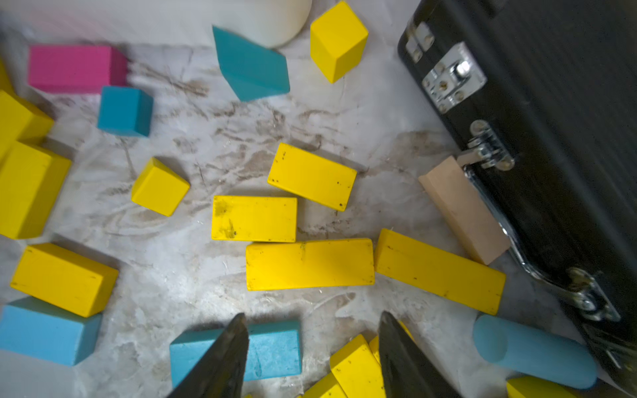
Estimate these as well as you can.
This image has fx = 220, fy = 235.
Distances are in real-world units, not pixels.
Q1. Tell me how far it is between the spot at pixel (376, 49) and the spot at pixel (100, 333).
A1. 29.8 centimetres

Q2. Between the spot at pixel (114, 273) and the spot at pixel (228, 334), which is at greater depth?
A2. the spot at pixel (114, 273)

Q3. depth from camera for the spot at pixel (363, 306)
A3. 17.2 centimetres

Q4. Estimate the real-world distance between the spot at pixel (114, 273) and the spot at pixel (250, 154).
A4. 13.0 centimetres

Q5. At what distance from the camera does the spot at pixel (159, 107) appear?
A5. 17.8 centimetres

